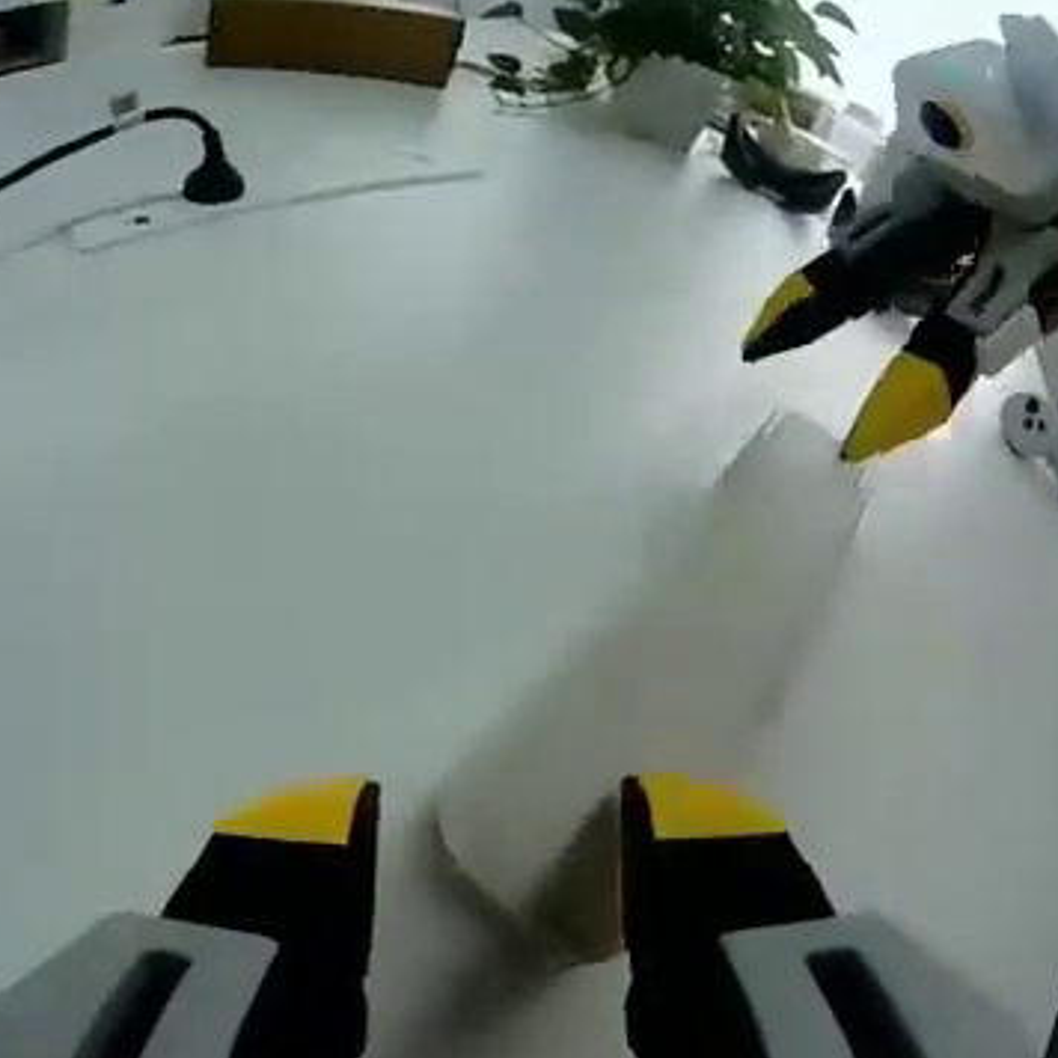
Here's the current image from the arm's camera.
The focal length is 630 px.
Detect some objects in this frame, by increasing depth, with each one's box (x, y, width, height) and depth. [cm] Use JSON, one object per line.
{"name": "black plastic object", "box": [181, 146, 66, 59], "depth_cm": 29.7}
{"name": "black plastic object", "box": [719, 113, 131, 101], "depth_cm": 69.0}

